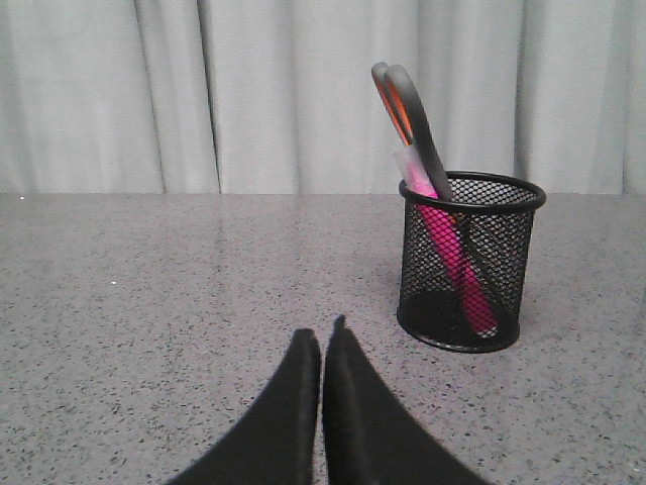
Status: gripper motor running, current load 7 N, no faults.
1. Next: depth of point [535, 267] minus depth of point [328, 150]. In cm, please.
-23.5
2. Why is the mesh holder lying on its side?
It isn't; it's standing upright.
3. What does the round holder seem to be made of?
It seems to be made of metal mesh.
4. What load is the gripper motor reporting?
The gripper motor is reporting a load of 7 N.
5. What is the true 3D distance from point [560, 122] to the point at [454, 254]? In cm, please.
45.7
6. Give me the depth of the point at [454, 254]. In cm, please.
29.3
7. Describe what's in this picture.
A black cup holding a few long, colourful items stands on a speckled grey surface in front of a pale curtain, with dark gripper tips at the bottom edge.
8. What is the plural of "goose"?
Geese.
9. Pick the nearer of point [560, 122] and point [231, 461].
point [231, 461]
